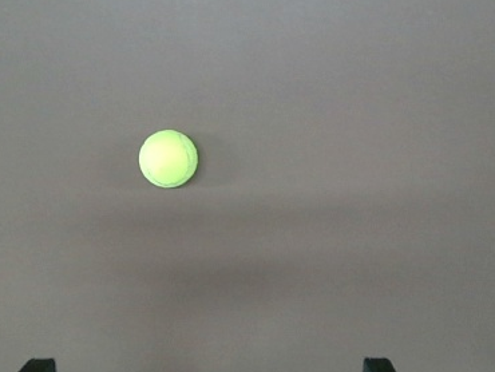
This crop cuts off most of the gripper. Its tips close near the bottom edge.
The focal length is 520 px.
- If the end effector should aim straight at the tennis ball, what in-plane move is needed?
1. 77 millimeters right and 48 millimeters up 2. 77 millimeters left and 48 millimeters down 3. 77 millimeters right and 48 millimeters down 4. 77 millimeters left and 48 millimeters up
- 4
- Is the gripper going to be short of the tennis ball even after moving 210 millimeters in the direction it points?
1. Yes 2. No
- 1
